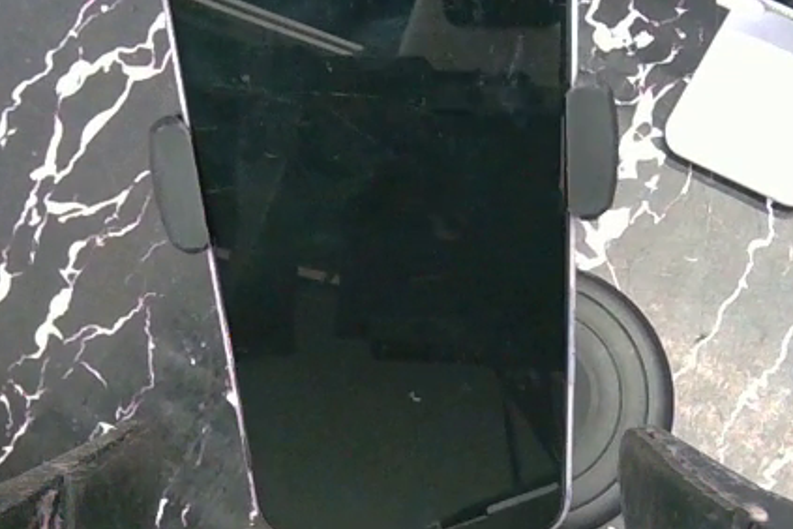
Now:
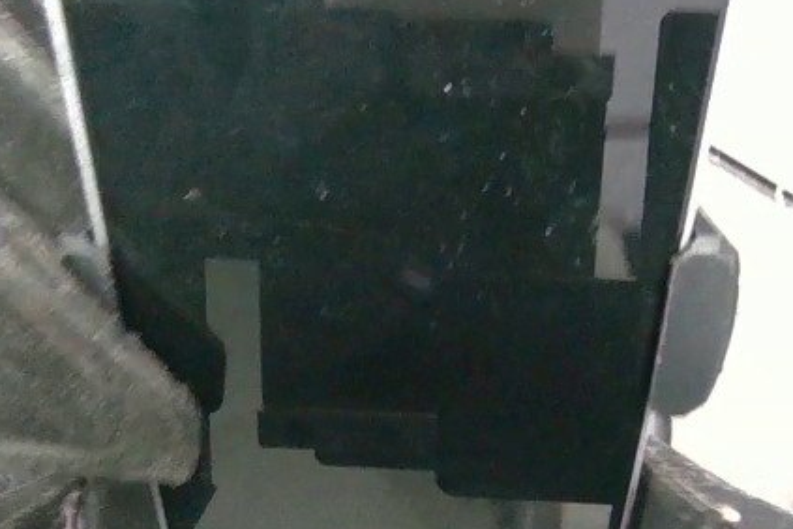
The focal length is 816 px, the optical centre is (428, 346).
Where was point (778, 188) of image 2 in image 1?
[768, 200]
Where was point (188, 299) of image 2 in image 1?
moved
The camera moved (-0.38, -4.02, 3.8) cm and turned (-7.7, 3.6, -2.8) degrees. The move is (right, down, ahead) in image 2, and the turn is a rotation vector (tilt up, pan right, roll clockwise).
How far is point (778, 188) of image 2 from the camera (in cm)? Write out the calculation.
Same point in image 1: (768, 200)
Lens distortion: small
Corrected for the turn = (768, 200) rotated by (7.7, -3.6, 2.8) degrees = (728, 104)
Disparity in y = 104 - 188 = -84 px
Pixels from centre = 104 - 346 = -242 px
Depth = (focal length × move down - pixels from centre × move ahead) / disparity = (816 × (-4.02) - (-242) × 3.8) / (-84) = (-3280.32 - (-919.6)) / (-84) = -2360.72 / (-84) = 28.1 cm
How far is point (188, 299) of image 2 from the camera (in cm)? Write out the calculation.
Same point in image 1: it moved, so can't triangulate
Depth by eye ≈ 9.0 cm
